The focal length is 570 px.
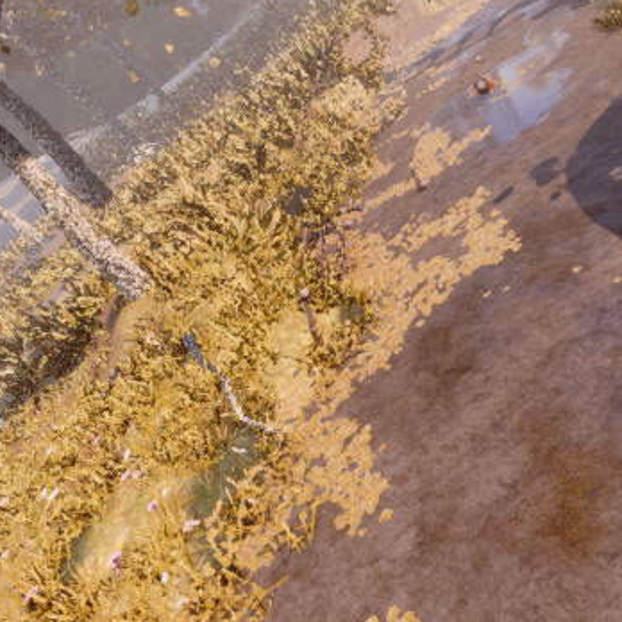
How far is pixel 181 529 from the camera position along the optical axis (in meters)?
7.48

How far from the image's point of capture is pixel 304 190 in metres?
16.1

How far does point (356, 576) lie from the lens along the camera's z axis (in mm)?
5625

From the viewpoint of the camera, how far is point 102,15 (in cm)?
5859

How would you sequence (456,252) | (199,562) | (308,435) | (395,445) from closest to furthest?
(395,445)
(199,562)
(308,435)
(456,252)

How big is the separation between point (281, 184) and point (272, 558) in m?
11.6

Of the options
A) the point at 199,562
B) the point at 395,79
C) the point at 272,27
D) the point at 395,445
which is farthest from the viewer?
the point at 272,27

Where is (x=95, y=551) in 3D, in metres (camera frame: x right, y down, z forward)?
(-2.81, 3.22, 8.56)

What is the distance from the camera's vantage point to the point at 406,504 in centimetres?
580

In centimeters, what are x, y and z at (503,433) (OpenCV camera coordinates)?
(195, 122, 556)

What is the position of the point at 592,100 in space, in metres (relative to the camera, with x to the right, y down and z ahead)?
(5.03, -3.77, 9.35)

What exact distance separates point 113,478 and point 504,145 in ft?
28.7

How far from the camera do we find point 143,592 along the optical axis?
7.09 m

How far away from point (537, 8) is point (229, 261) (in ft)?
40.8

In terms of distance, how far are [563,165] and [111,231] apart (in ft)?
62.2

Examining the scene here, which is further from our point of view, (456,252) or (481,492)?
(456,252)

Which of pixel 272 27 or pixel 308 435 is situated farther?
pixel 272 27

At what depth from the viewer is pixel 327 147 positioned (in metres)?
19.3

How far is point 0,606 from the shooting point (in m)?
9.31

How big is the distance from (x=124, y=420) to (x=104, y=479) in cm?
115

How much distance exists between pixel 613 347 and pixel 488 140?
23.0ft

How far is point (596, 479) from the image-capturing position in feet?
14.8

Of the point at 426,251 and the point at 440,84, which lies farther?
the point at 440,84
